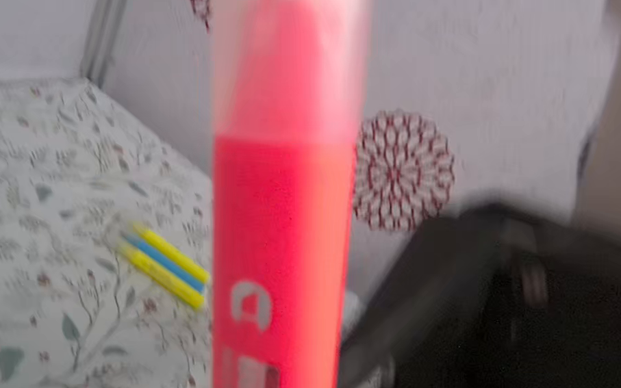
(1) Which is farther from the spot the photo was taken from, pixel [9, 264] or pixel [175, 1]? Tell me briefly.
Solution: Pixel [175, 1] is farther.
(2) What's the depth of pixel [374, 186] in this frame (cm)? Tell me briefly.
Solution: It's 73.1 cm away.
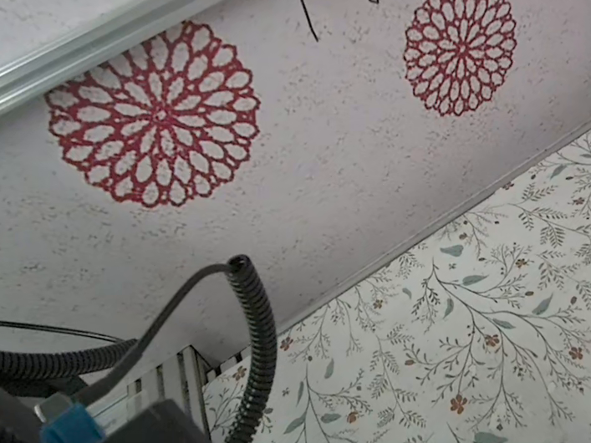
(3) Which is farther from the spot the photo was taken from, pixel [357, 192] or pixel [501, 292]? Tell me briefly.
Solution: Pixel [357, 192] is farther.
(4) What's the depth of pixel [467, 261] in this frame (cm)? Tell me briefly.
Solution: It's 66.4 cm away.
